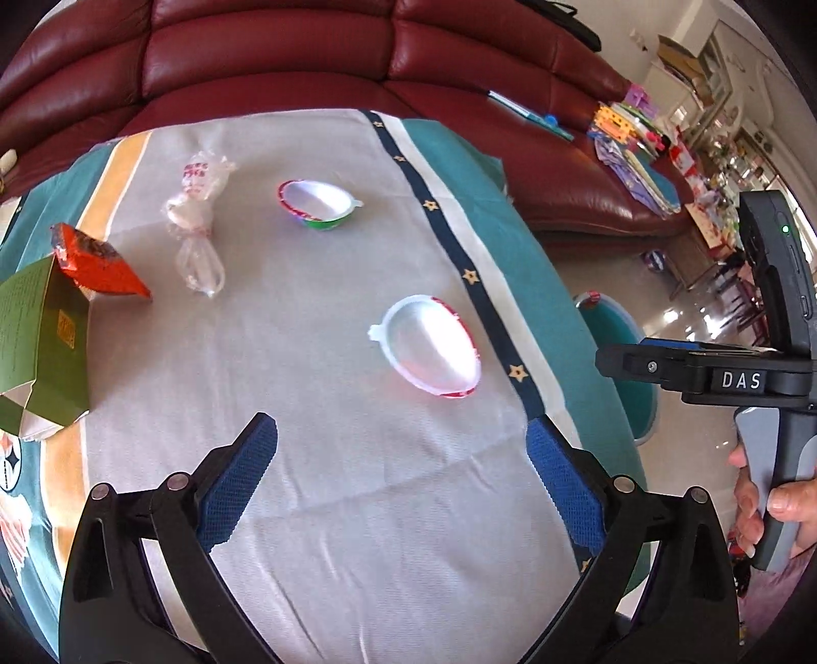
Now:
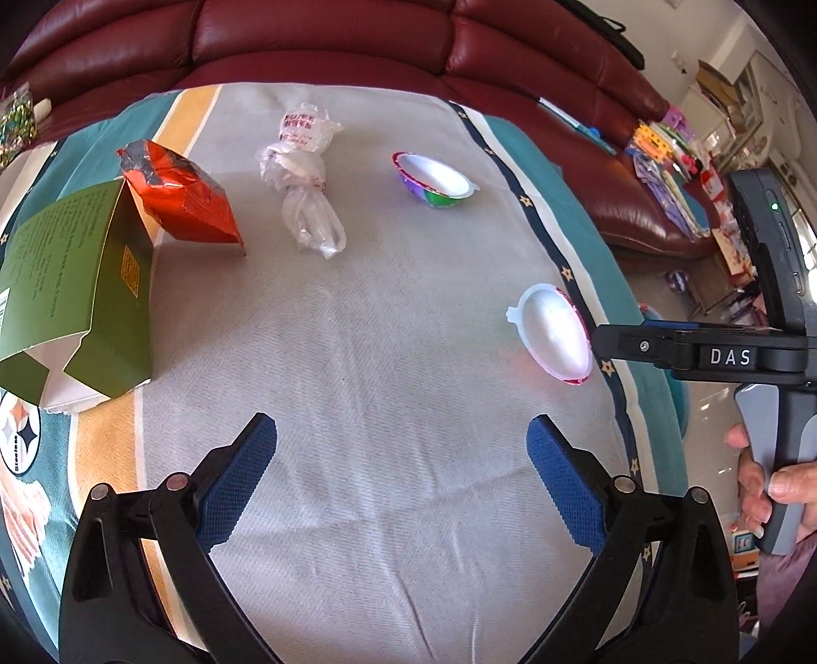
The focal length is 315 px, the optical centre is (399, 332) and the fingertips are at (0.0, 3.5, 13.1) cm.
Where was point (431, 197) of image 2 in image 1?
[309, 223]
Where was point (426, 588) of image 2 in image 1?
[302, 590]
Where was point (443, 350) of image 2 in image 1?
[312, 372]
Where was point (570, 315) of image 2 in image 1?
[451, 324]
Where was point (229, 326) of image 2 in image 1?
[140, 364]
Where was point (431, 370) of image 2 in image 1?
[298, 392]
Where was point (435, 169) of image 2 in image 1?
[322, 192]
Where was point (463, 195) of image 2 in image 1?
[339, 216]
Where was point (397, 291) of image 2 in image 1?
[271, 321]
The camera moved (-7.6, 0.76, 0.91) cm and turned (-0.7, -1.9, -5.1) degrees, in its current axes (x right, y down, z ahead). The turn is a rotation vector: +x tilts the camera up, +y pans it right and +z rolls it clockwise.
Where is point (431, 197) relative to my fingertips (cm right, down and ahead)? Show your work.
In image 1: (309, 223)
Lens distortion: too large to triangulate
Depth by eye: about 21.1 cm
Right of the camera: about 2.3 cm
Down from the camera: about -9.7 cm
From the fingertips = (right, down, depth) - fingertips = (2.3, -9.7, 21.1) - (0.0, 3.5, 13.1) = (2.3, -13.2, 8.0) cm
Would the fingertips close on that exact spot? no
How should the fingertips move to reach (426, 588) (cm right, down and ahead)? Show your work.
In image 1: (302, 590)
Lens distortion: too large to triangulate
Depth by eye: about 11.9 cm
Right of the camera: about 1.4 cm
Down from the camera: about 12.9 cm
From the fingertips = (right, down, depth) - fingertips = (1.4, 12.9, 11.9) - (0.0, 3.5, 13.1) = (1.4, 9.4, -1.2) cm
Would the fingertips close on that exact spot? no
